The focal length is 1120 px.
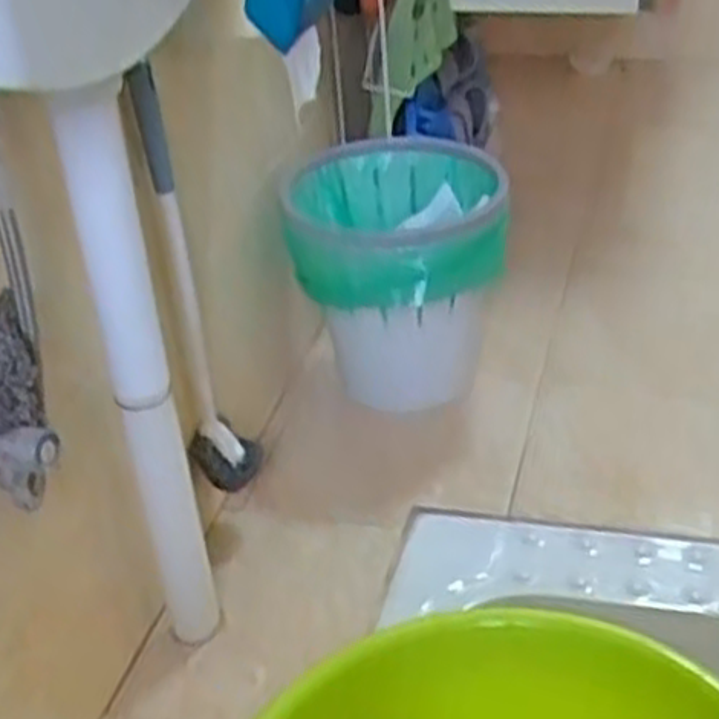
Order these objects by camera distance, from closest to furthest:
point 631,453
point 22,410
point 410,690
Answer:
1. point 410,690
2. point 22,410
3. point 631,453

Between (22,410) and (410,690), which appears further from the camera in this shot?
(22,410)

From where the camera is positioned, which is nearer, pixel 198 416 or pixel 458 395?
pixel 198 416

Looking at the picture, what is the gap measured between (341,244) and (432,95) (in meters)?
0.422

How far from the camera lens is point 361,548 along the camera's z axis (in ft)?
3.795

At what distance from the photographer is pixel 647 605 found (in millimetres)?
1092

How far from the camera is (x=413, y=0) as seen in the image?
4.534 feet

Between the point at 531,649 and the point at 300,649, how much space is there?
1.468 feet

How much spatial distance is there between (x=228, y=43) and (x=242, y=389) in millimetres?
372

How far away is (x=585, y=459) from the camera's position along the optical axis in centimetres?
126.8

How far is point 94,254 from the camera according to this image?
0.868 meters

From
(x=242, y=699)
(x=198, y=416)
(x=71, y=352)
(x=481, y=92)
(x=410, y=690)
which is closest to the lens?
(x=410, y=690)

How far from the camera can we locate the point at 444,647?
67.1 cm

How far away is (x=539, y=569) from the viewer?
1.144 m

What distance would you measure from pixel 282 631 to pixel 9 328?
0.438 meters

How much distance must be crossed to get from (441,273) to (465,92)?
69.2 cm

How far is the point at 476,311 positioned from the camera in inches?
56.19

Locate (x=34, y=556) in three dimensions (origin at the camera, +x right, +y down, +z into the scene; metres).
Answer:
(-0.253, 0.153, 0.877)

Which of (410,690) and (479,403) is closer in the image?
(410,690)

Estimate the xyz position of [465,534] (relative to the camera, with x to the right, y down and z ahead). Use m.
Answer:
(0.113, 0.187, 1.179)

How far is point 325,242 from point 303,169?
202 mm

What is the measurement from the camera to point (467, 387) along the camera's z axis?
1323 millimetres

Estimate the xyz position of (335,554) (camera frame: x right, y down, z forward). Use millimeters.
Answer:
(-24, 200, 1139)
